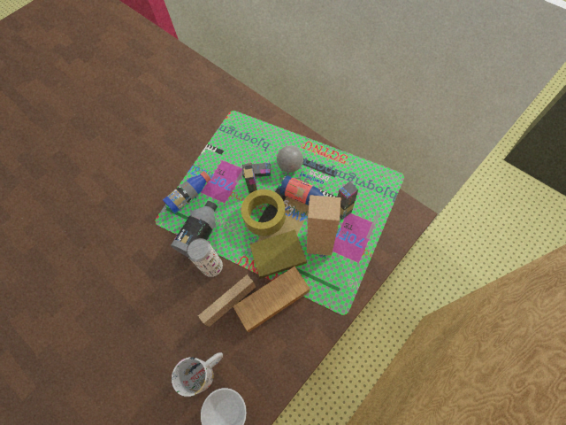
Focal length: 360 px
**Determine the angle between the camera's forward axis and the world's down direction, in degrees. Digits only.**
25

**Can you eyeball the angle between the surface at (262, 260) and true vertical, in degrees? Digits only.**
90

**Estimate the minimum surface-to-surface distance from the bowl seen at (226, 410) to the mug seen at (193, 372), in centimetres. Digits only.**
1.5

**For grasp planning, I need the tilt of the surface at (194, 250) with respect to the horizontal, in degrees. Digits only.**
0

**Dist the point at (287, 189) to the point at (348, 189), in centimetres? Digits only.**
17.1

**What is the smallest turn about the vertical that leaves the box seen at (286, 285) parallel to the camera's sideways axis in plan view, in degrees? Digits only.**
33

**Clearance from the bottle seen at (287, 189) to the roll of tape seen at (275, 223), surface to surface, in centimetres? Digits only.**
1.4

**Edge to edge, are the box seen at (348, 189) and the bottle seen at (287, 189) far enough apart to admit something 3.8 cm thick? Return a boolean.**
False

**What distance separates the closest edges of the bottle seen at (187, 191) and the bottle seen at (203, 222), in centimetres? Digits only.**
4.3

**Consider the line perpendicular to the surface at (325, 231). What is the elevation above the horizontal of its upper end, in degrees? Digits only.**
0

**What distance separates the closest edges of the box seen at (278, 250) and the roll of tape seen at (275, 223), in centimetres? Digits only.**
1.3

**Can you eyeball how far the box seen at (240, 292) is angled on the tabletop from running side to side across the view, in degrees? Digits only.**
41

